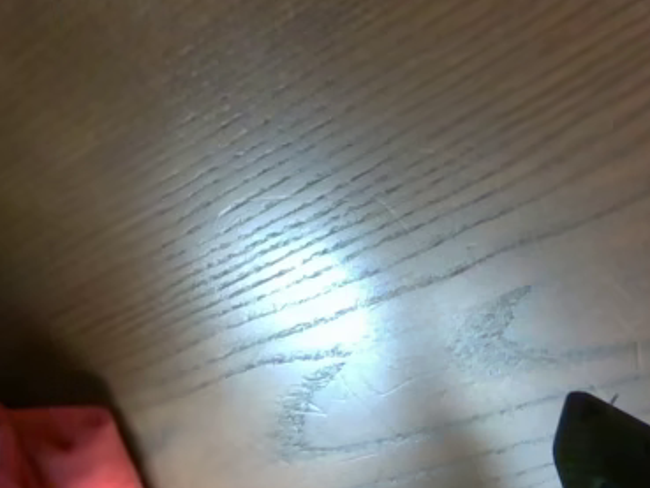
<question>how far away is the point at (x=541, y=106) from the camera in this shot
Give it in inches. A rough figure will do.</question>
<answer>7in</answer>
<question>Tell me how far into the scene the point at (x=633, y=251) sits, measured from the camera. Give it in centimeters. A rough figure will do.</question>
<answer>21cm</answer>
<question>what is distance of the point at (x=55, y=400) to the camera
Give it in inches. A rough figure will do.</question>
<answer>10in</answer>
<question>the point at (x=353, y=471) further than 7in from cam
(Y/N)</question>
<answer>Y</answer>
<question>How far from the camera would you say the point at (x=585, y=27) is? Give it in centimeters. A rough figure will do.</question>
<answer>18cm</answer>
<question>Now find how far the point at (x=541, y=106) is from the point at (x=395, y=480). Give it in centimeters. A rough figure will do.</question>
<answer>17cm</answer>
